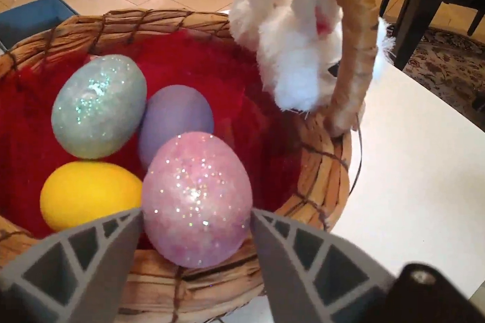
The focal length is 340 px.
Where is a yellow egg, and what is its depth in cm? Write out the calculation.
Position in the image: (90, 194)
Endpoints: (39, 204), (135, 175)
Span in pixels = √((135 - 39)² + (204 - 175)²) = 100 px
True span ≈ 4.5 cm
Depth = focal length × true span / span in pixels = 340 × 4.5 / 100 = 15.3 cm
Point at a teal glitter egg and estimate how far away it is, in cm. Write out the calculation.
Position in the image: (96, 107)
Endpoints: (64, 149), (136, 65)
Span in pixels = √((136 - 64)² + (149 - 65)²) = 111 px
True span ≈ 5.2 cm
Depth = focal length × true span / span in pixels = 340 × 5.2 / 111 = 15.9 cm
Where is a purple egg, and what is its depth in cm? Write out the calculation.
Position in the image: (177, 114)
Endpoints: (137, 138), (206, 100)
Span in pixels = √((206 - 137)² + (138 - 100)²) = 79 px
True span ≈ 4.1 cm
Depth = focal length × true span / span in pixels = 340 × 4.1 / 79 = 17.6 cm
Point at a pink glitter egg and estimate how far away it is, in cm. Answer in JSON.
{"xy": [196, 201], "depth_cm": 12.0}
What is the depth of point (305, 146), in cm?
18.5
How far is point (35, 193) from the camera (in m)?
0.180
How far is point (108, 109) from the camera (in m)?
0.151
